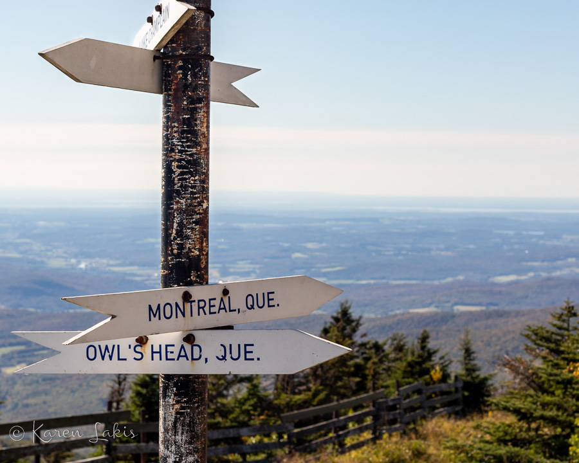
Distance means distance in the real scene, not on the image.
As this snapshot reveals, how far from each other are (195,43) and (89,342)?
1572mm

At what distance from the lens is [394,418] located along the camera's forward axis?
38.6ft

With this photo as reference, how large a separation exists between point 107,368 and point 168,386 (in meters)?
0.32

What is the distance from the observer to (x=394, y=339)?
21062 mm

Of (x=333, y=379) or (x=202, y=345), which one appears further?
(x=333, y=379)

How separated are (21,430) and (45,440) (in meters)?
0.62

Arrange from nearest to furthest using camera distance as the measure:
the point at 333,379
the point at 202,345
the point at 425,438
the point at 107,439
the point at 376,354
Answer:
1. the point at 202,345
2. the point at 107,439
3. the point at 425,438
4. the point at 333,379
5. the point at 376,354

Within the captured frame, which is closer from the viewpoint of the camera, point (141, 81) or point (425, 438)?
point (141, 81)

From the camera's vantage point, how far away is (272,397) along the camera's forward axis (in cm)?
1491

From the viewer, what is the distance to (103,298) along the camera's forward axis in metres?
2.44

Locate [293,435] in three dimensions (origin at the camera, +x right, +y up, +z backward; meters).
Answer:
(0.07, -3.61, -9.45)

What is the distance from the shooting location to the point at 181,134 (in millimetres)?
2719

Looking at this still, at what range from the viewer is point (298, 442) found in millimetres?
10445

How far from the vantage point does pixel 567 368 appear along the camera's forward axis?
765 cm

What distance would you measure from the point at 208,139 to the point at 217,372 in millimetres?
1179

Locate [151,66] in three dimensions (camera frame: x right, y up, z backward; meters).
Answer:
(-0.72, 0.86, -2.78)

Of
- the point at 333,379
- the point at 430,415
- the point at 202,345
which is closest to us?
the point at 202,345

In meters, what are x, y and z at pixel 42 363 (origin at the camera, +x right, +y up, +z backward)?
(-1.21, -0.64, -2.62)

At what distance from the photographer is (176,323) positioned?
8.51ft

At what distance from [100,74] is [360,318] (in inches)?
726

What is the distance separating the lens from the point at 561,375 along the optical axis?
754cm

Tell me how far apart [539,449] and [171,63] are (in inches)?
284
